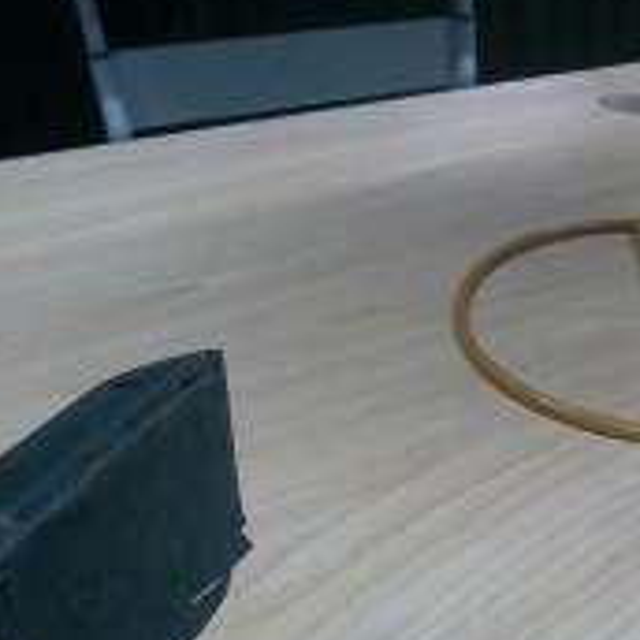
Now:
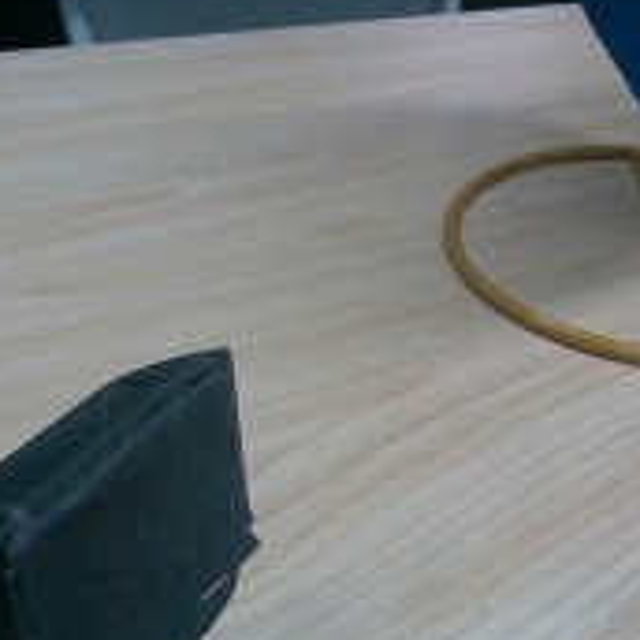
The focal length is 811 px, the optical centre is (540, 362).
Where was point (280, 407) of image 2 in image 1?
[299, 497]
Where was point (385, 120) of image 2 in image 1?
[397, 203]
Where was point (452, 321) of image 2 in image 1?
[460, 404]
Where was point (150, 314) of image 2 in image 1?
hidden
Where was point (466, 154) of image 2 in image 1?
[475, 233]
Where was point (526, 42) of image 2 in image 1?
[532, 115]
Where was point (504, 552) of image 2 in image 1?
[507, 634]
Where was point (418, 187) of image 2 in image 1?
[428, 270]
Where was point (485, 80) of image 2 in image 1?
[493, 156]
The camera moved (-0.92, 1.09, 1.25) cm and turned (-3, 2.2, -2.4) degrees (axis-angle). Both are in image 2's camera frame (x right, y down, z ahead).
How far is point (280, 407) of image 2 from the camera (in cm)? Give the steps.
Match in image 1: (299, 497)
Lens distortion: small
With the camera's turn undone = (299, 497) rotated by (3, -2.2, 2.4) degrees = (262, 444)
Parallax in y = 444 - 407 = 37 px
Pixels from centre = 444 - 362 = 82 px
Depth = (focal length * move down - pixels from centre * move ahead) / parallax = (811 * 1.09 - 82 * 1.25) / 37 = (883.99 - 102.5) / 37 = 781.49 / 37 = 21.1 cm
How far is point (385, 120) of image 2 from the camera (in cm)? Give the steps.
Match in image 1: (397, 203)
Lens distortion: small
With the camera's turn undone = (397, 203) rotated by (3, -2.2, 2.4) degrees = (371, 150)
Parallax in y = 150 - 120 = 30 px
Pixels from centre = 150 - 362 = -212 px
Depth = (focal length * move down - pixels from centre * move ahead) / parallax = (811 * 1.09 - (-212) * 1.25) / 30 = (883.99 - (-265)) / 30 = 1148.99 / 30 = 38.3 cm
